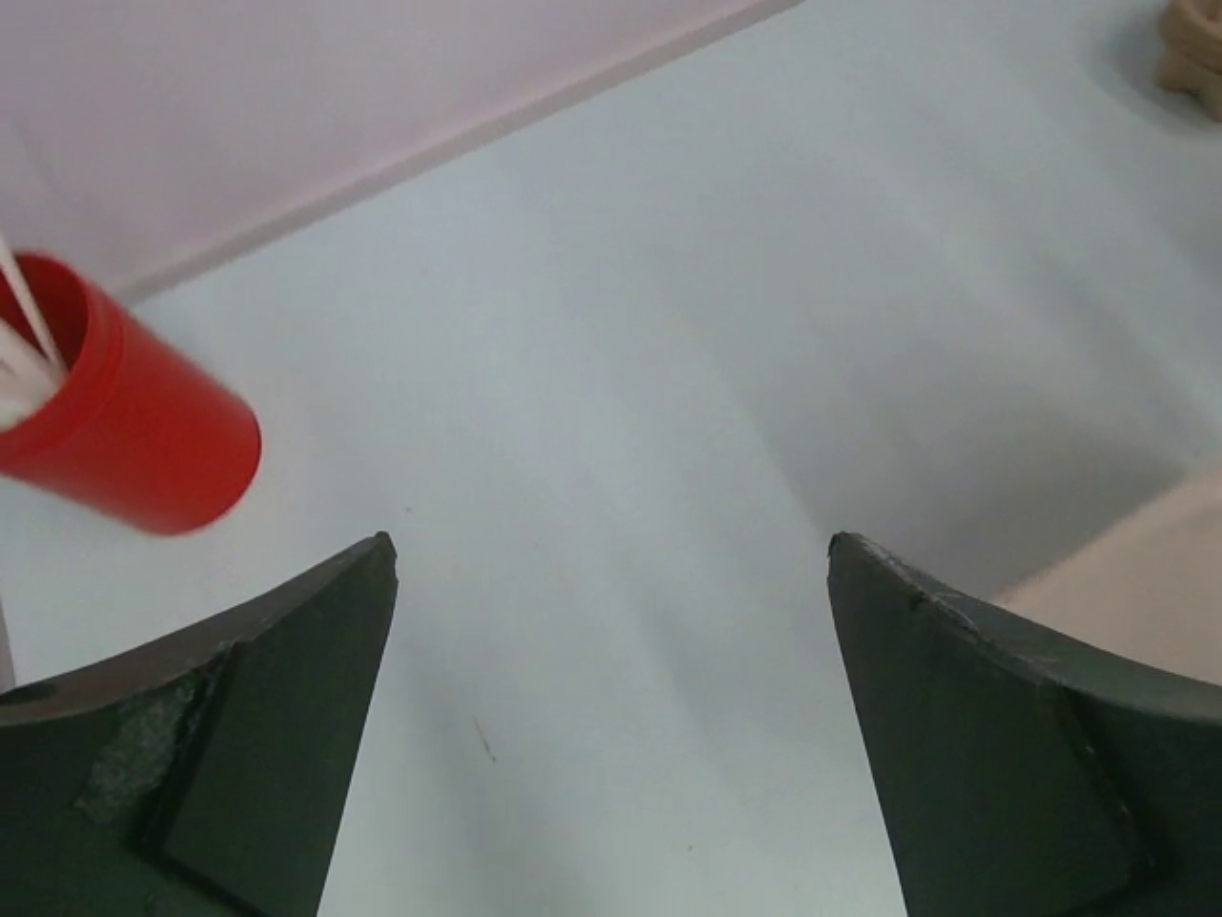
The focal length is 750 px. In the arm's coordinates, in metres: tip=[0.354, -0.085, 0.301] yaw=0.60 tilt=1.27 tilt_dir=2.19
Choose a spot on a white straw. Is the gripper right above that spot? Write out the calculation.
White straw: pixel (14, 277)
Spot straight below the gripper: (661, 690)
Error right in the image ≈ -0.307 m
Error up in the image ≈ 0.184 m
Image right, in the arm's axes = (cos(yaw), sin(yaw)) = (cos(0.60), sin(0.60)) = (0.825, 0.565)
Image up, in the arm's axes = (-sin(yaw), cos(yaw)) = (-0.565, 0.825)
Move = error right × image right + error up × image up = -0.307 × (0.825, 0.565) + 0.184 × (-0.565, 0.825) = (-0.357, -0.022) m
New position = tip + move = (0.354, -0.085) + (-0.357, -0.022) = (-0.003, -0.107) m
Length of the move = √((-0.357)² + (-0.022)²) = 0.358 m
Lined up (within 0.02 m)? 0.358 ≥ 0.02, so no
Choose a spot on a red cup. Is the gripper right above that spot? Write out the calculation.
Red cup: pixel (142, 438)
Spot straight below the gripper: (661, 690)
Error right in the image ≈ -0.263 m
Error up in the image ≈ 0.120 m
Image right, in the arm's axes = (cos(yaw), sin(yaw)) = (cos(0.60), sin(0.60)) = (0.825, 0.565)
Image up, in the arm's axes = (-sin(yaw), cos(yaw)) = (-0.565, 0.825)
Move = error right × image right + error up × image up = -0.263 × (0.825, 0.565) + 0.120 × (-0.565, 0.825) = (-0.285, -0.050) m
New position = tip + move = (0.354, -0.085) + (-0.285, -0.050) = (0.069, -0.135) m
Length of the move = √((-0.285)² + (-0.050)²) = 0.289 m
Lined up (within 0.02 m)? 0.289 ≥ 0.02, so no
